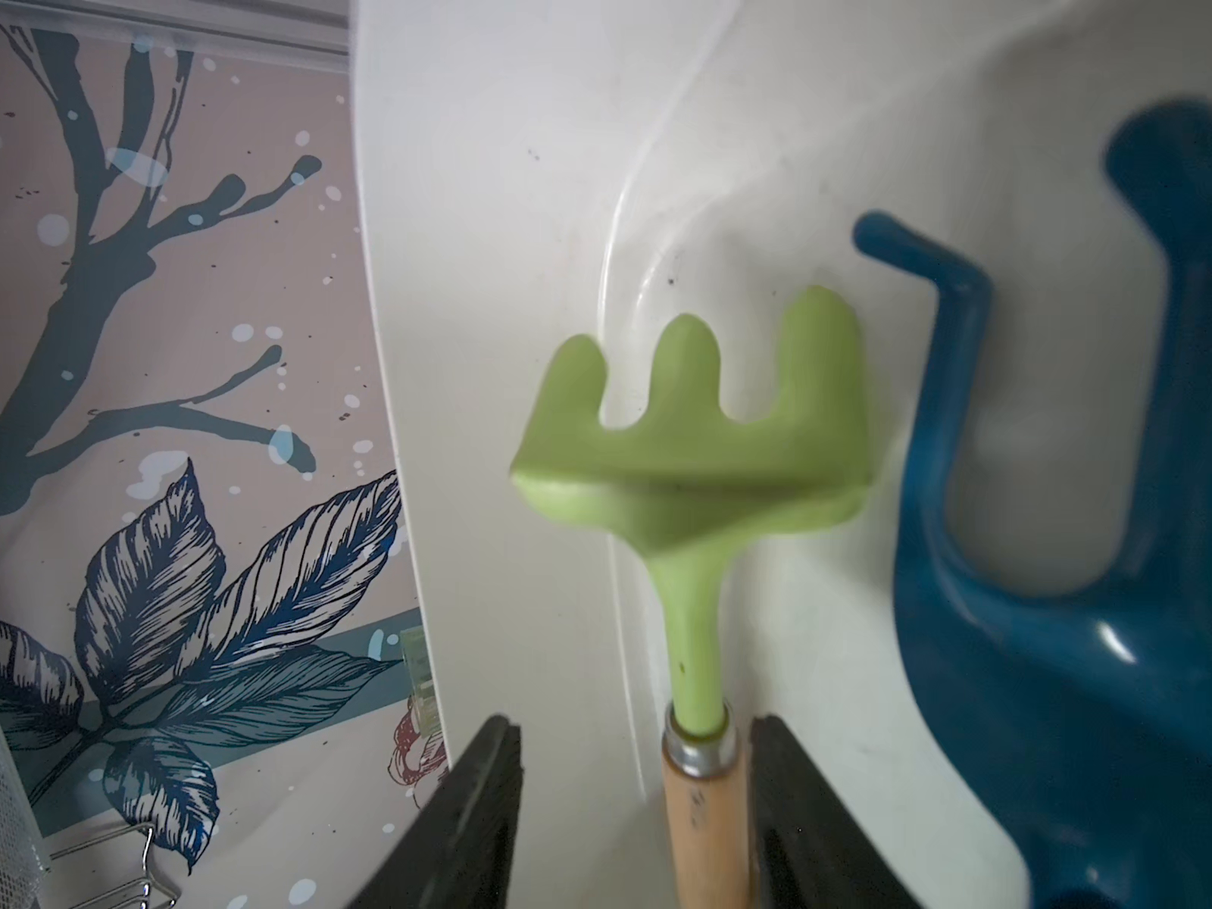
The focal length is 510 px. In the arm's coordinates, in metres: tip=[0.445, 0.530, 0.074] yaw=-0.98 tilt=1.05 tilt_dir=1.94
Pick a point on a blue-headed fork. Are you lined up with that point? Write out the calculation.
Blue-headed fork: pixel (1077, 668)
Where the gripper would land if lowered vertically: (831, 645)
Offset right in the picture ≈ 0.046 m
Offset up in the picture ≈ 0.027 m (measured in the arm's xy plane; from this camera angle, the point appears below the landing spot)
Picture right, in the arm's axes = (cos(yaw), sin(yaw)) = (cos(-0.98), sin(-0.98)) = (0.557, -0.830)
Picture up, in the arm's axes = (-sin(yaw), cos(yaw)) = (0.830, 0.557)
Move = offset right · picture right + offset up · picture up = 0.046 · (0.557, -0.830) + 0.027 · (0.830, 0.557) = (0.048, -0.023) m
Goal = tip + move = (0.445, 0.530) + (0.048, -0.023) = (0.493, 0.507) m
Distance to move = √(0.048² + (-0.023)²) = 0.053 m
Lined up (within 0.02 m)? 0.053 ≥ 0.02, so no
